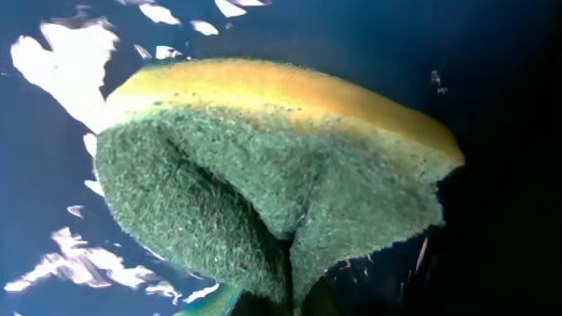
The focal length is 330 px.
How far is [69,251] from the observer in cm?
11.9

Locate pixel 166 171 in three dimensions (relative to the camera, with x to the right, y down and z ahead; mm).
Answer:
(-29, 4, 84)

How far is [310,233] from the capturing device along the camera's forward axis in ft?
0.275

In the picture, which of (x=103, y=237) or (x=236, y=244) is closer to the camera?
(x=236, y=244)

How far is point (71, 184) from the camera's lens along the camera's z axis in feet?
0.351

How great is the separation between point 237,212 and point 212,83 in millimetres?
34

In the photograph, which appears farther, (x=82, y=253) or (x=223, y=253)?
(x=82, y=253)

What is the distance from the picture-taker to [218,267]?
0.088 meters

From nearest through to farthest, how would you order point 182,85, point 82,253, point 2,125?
point 182,85, point 2,125, point 82,253

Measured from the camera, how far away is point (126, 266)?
0.395 ft

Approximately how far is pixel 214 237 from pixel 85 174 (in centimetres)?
5.1

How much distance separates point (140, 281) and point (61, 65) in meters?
0.080

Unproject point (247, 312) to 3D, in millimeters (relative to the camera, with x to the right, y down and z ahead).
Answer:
(-7, 31, 64)

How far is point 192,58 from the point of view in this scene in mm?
84

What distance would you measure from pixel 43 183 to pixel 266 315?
89 millimetres

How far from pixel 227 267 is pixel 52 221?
7.2 centimetres

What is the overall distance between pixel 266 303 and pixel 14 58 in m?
0.093

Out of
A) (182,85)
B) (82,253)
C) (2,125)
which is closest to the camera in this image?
(182,85)

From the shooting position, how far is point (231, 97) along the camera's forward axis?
2.96 inches

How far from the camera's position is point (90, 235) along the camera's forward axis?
0.116 meters

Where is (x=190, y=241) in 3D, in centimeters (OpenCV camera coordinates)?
(-2.5, 2.3, 8.8)

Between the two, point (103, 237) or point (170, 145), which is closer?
point (170, 145)

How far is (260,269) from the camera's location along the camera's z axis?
0.084 meters
